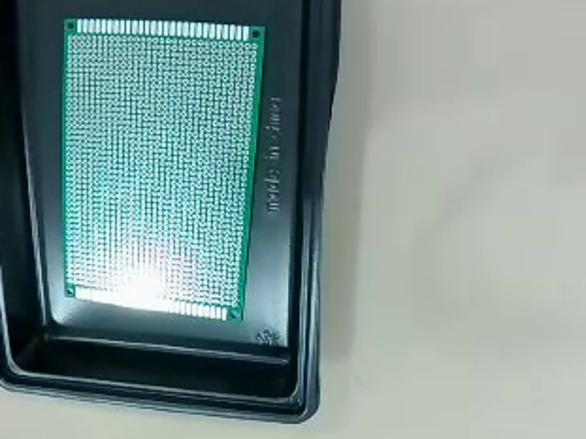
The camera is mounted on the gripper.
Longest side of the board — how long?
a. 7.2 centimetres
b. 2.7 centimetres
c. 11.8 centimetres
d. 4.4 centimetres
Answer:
c
